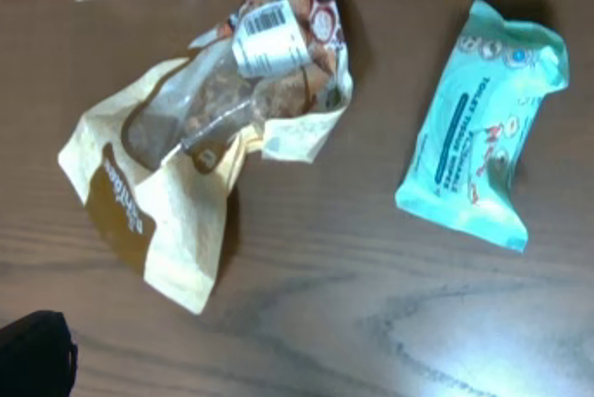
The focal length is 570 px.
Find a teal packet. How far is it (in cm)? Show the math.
Pixel: (510, 59)
Edge pixels: (456, 229), (536, 24)
Size in the image = √((536 − 456)² + (229 − 24)²) = 220 px
Real size ≈ 11.4 cm
Distance = focal length × real size / size in the image = 570 × 11.4 / 220 = 29.5 cm
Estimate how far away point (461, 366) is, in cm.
33.5
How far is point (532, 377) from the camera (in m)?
0.326
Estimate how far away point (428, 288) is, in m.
0.338
